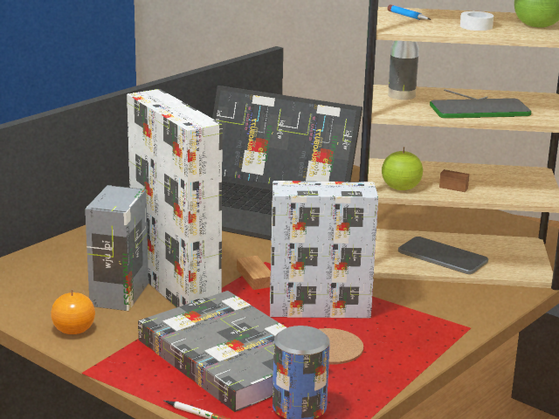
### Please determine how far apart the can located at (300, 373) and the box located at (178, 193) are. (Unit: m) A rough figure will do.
0.4 m

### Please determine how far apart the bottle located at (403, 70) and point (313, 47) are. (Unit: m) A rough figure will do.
2.5 m

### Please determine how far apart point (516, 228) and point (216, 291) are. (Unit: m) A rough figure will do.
0.6 m

